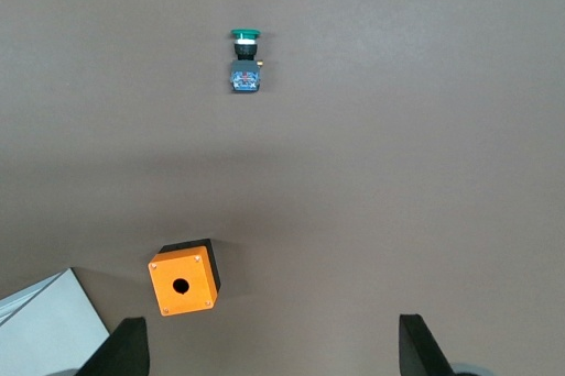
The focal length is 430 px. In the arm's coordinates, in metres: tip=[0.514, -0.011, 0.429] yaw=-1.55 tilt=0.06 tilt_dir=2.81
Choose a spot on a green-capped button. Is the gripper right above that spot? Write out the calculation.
Green-capped button: at (245, 62)
Going straight down, the gripper lands at: (297, 156)
Error right in the image ~ -0.066 m
Error up in the image ~ 0.128 m
Image right, in the arm's axes = (cos(yaw), sin(yaw)) = (cos(-1.55), sin(-1.55)) = (0.021, -1.000)
Image up, in the arm's axes = (-sin(yaw), cos(yaw)) = (1.000, 0.021)
Move = error right * image right + error up * image up = -0.066 * (0.021, -1.000) + 0.128 * (1.000, 0.021) = (0.127, 0.069) m
Target = tip + move = (0.514, -0.011) + (0.127, 0.069) = (0.641, 0.058) m
Distance to move = sqrt(0.127**2 + 0.069**2) = 0.145 m
Lined up (within 0.02 m)? 0.145 >= 0.02, so no
